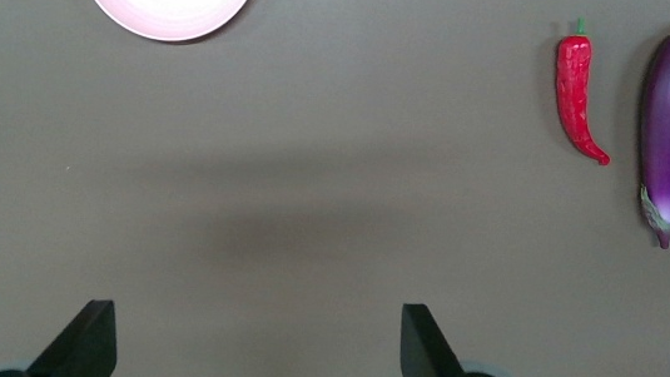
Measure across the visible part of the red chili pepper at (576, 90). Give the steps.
Actual size ≈ 14.4 cm
Edge pixels: (568, 36), (587, 156)
Size in pixels = √((587 - 568)² + (156 - 36)²) = 121 px
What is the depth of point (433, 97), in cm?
56.1
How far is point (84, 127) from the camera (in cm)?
56.9
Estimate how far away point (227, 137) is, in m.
0.570
